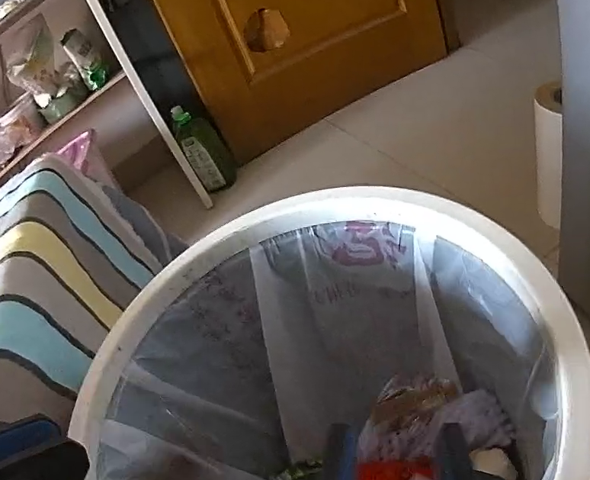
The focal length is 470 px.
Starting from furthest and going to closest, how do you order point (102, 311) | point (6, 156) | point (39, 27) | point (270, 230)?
point (6, 156), point (39, 27), point (102, 311), point (270, 230)

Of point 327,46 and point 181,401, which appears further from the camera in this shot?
point 327,46

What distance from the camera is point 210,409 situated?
287 millimetres

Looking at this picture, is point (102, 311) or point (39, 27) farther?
point (39, 27)

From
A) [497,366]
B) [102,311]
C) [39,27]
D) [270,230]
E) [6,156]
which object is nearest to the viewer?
[497,366]

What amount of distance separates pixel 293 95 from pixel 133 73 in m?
0.478

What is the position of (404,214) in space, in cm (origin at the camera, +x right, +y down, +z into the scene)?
(5.4, -1.4, 23.3)

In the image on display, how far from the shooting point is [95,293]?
0.386 metres

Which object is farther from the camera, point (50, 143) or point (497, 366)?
point (50, 143)

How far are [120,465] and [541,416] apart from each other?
21.0 cm

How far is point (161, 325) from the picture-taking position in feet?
0.862

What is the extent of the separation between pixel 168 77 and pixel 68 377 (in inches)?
42.67

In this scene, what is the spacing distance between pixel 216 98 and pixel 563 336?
1194mm

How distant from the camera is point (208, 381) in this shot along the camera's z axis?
287 millimetres

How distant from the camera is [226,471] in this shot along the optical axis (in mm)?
284

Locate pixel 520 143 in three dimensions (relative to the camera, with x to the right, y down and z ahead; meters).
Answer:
(0.512, -0.245, 1.000)

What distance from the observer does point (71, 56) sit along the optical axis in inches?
44.51

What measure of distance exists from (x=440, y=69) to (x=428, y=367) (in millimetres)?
1323

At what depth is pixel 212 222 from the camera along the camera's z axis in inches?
46.98

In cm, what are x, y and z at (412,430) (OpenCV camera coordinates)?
(7.3, 12.0, 27.3)

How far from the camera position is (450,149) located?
3.484ft

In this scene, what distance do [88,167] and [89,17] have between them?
55.0 centimetres

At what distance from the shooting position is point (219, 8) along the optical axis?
3.599 feet
